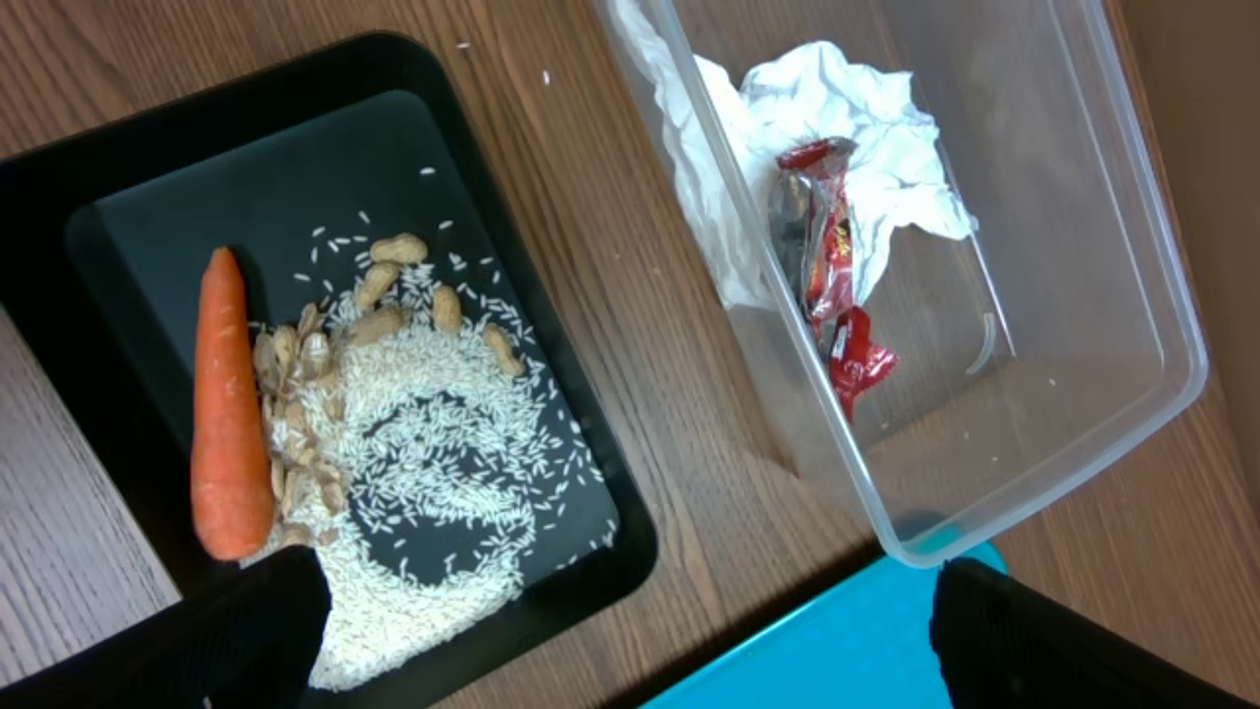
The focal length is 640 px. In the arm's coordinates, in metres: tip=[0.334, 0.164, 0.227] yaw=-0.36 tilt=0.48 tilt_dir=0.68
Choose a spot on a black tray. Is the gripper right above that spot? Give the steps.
Black tray: pixel (107, 341)
Spot straight below the gripper: (511, 402)
Offset right in the picture ~ -0.174 m
Offset up in the picture ~ 0.031 m
Picture right, in the arm's axes = (cos(yaw), sin(yaw)) = (cos(-0.36), sin(-0.36)) = (0.936, -0.352)
Picture up, in the arm's axes = (-sin(yaw), cos(yaw)) = (0.352, 0.936)
Move = offset right * picture right + offset up * picture up = -0.174 * (0.936, -0.352) + 0.031 * (0.352, 0.936) = (-0.152, 0.090) m
New position = tip + move = (0.334, 0.164) + (-0.152, 0.090) = (0.182, 0.254) m
Distance to move = sqrt((-0.152)**2 + 0.090**2) = 0.177 m
Lined up (within 0.02 m)? 0.177 >= 0.02, so no
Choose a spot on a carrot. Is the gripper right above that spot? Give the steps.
Carrot: pixel (233, 503)
Spot straight below the gripper: (511, 402)
Offset right in the picture ~ -0.119 m
Offset up in the picture ~ -0.037 m
Picture right, in the arm's axes = (cos(yaw), sin(yaw)) = (cos(-0.36), sin(-0.36)) = (0.936, -0.352)
Picture up, in the arm's axes = (-sin(yaw), cos(yaw)) = (0.352, 0.936)
Move = offset right * picture right + offset up * picture up = -0.119 * (0.936, -0.352) + (-0.037) * (0.352, 0.936) = (-0.124, 0.007) m
New position = tip + move = (0.334, 0.164) + (-0.124, 0.007) = (0.210, 0.171) m
Distance to move = sqrt((-0.124)**2 + 0.007**2) = 0.124 m
Lined up (within 0.02 m)? 0.124 >= 0.02, so no
